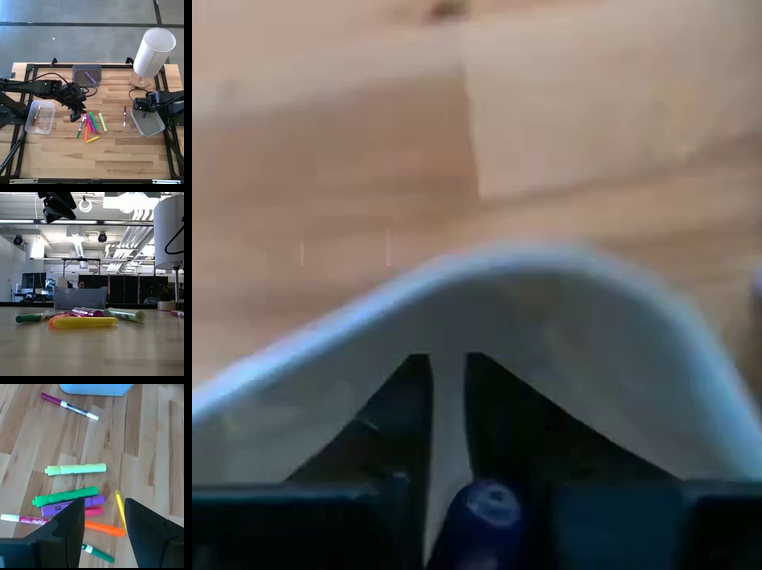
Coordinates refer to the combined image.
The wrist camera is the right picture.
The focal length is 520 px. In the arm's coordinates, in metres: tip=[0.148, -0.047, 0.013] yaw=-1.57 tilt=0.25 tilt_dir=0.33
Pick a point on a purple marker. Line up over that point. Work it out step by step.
Purple marker: at (480, 510)
Spot straight below the gripper: (450, 341)
Gap right in the image ≈ 0.003 m
Gap up in the image ≈ -0.005 m
Image right, in the arm's axes = (cos(yaw), sin(yaw)) = (cos(-1.57), sin(-1.57)) = (0.001, -1.000)
Image up, in the arm's axes = (-sin(yaw), cos(yaw)) = (1.000, 0.001)
Move = gap right · image right + gap up · image up = 0.003 · (0.001, -1.000) + (-0.005) · (1.000, 0.001) = (-0.005, -0.003) m
Target = tip + move = (0.148, -0.047) + (-0.005, -0.003) = (0.143, -0.050) m
Distance to move = √((-0.005)² + (-0.003)²) = 0.006 m
Lined up already (within 0.02 m)? 0.006 < 0.02, so yes
